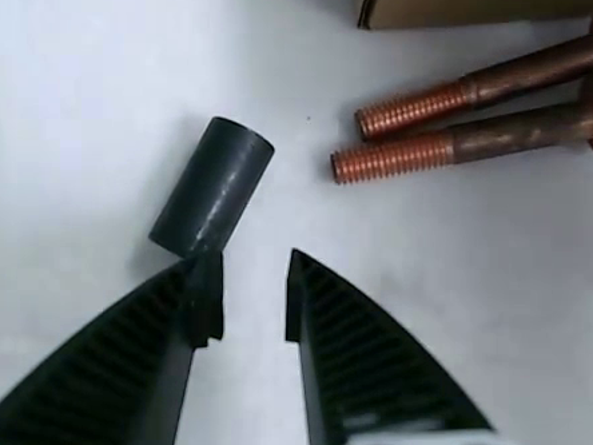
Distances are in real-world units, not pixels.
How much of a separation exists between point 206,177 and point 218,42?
0.046 metres

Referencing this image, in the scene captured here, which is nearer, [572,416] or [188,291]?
[188,291]

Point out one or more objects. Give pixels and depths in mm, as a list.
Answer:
- black sleeve [211, 187]: 145 mm

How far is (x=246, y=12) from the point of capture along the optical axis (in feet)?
0.555

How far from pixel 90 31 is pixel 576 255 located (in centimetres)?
14.5

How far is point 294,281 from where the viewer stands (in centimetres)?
12.5

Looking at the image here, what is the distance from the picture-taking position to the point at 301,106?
165 mm

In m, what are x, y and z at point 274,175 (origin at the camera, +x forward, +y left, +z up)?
(0.162, 0.006, 0.013)

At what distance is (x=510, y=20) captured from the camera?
0.542 feet

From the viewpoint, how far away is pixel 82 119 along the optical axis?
0.164 m

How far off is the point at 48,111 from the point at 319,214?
81 mm

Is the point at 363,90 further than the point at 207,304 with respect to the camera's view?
Yes

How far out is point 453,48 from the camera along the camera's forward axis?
0.168 meters

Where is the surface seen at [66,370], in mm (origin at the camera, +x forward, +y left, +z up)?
(95, 37, -24)

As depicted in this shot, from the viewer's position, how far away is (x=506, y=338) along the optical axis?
157 mm

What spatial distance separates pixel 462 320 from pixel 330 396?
2.95 inches

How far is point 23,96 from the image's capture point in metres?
0.164

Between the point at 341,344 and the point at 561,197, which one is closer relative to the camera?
the point at 341,344
